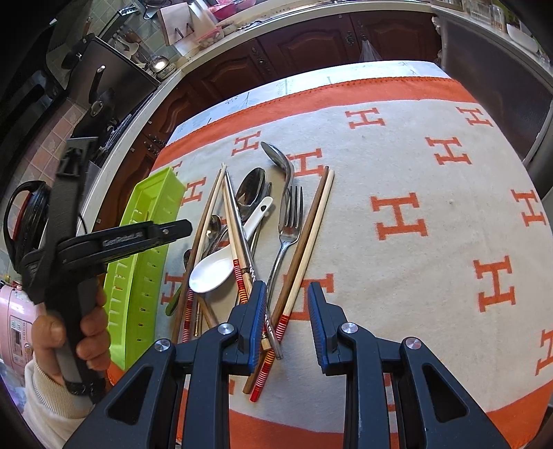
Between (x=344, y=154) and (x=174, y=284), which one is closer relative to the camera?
(x=344, y=154)

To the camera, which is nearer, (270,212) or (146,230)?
(146,230)

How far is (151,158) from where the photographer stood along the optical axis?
1.781 feet

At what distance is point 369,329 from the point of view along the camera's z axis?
0.476 ft

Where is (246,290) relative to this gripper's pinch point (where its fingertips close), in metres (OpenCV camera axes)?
(-0.036, 0.011, 0.052)

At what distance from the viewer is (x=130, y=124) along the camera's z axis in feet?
1.497

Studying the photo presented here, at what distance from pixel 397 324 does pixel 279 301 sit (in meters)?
0.101

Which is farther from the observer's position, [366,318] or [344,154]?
[344,154]

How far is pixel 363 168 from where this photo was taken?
204mm

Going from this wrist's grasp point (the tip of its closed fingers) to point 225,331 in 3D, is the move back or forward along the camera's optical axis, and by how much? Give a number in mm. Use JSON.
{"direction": "back", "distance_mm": 54}

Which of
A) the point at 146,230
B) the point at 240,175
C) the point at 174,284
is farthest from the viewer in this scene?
the point at 240,175

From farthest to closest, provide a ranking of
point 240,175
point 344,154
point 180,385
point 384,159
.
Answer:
1. point 240,175
2. point 344,154
3. point 384,159
4. point 180,385

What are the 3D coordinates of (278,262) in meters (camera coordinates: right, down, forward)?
(-0.007, 0.023, 0.195)

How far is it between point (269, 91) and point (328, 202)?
321mm

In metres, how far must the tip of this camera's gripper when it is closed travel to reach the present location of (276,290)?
0.061

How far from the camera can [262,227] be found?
22.1cm

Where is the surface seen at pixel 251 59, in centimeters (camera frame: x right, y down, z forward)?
(-13.8, -70.9, 61.9)

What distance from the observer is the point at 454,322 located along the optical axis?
11.8 cm

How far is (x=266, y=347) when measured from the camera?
0.511 ft

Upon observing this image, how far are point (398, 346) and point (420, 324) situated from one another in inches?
3.46

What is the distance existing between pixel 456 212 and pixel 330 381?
0.604 ft

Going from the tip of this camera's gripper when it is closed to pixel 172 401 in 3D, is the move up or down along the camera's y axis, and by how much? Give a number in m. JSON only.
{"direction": "down", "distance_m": 0.022}

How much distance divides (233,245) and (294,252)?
0.209 feet

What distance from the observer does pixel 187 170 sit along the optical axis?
33.4 cm

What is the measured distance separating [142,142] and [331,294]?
68.0cm

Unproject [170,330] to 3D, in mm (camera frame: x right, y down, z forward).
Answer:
(-142, 115, 215)

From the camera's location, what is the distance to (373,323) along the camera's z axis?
146 millimetres
